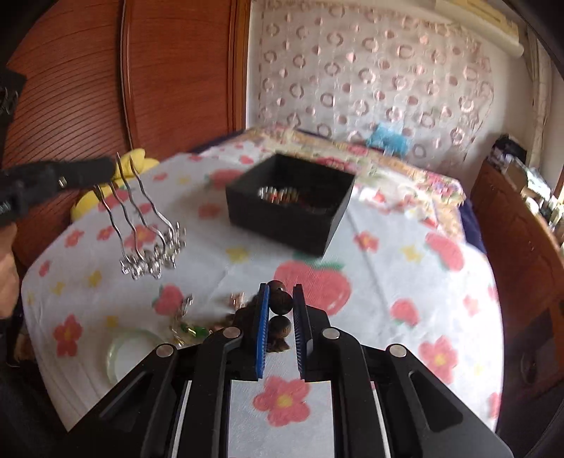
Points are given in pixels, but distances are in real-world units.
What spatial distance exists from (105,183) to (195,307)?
135mm

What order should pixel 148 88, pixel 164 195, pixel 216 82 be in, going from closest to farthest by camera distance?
pixel 164 195
pixel 148 88
pixel 216 82

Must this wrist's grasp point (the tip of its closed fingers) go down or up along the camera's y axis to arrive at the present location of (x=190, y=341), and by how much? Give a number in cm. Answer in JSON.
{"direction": "down", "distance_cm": 5.4}

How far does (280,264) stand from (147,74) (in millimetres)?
986

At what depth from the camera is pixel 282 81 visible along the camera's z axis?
174.9cm

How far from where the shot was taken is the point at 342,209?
0.797 ft

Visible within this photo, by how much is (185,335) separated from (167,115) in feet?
3.407

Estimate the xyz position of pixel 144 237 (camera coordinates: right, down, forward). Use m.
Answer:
(-0.181, 0.000, 0.248)

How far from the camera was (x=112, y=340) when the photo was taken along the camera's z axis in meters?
0.145

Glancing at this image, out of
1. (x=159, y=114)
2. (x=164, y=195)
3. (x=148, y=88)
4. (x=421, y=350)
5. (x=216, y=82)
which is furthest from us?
(x=216, y=82)

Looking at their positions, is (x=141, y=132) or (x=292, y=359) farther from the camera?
(x=141, y=132)

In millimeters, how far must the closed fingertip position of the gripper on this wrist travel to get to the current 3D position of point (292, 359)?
71

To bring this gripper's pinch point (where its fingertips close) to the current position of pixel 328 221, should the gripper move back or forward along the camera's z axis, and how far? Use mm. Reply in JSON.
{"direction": "forward", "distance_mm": 72}

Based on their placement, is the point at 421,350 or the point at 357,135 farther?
the point at 357,135

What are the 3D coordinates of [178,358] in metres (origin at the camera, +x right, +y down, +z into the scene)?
(-0.038, 0.045, 0.066)

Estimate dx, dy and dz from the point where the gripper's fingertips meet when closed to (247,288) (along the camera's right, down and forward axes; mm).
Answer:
(-34, 13, 79)

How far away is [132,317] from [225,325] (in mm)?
99

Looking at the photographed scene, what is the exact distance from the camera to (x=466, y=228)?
2.508ft

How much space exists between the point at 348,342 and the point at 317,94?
2.168 m

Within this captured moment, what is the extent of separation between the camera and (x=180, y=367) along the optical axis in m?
0.063

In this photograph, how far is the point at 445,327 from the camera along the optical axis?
172 millimetres

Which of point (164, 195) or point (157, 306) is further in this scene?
point (164, 195)

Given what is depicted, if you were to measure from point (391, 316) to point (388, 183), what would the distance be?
0.976 m

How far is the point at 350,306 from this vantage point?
0.647ft

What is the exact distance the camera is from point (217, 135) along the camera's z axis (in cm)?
120.7

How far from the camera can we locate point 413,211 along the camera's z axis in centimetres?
72.9

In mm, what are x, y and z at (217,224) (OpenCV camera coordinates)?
(-83, -16, 274)
